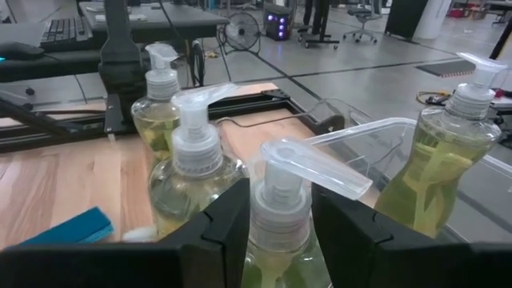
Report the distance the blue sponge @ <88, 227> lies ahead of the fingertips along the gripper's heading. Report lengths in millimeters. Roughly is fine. Approx. 176 mm.
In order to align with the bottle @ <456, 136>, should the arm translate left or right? Confirmed: right.
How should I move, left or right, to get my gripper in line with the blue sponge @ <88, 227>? Going by the photo, left.
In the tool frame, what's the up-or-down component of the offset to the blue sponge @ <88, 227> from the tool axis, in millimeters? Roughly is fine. 159 mm down in the wrist view.
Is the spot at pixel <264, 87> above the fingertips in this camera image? Yes.
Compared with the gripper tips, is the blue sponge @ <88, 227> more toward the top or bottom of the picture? The blue sponge @ <88, 227> is nearer the bottom of the picture than the gripper tips.
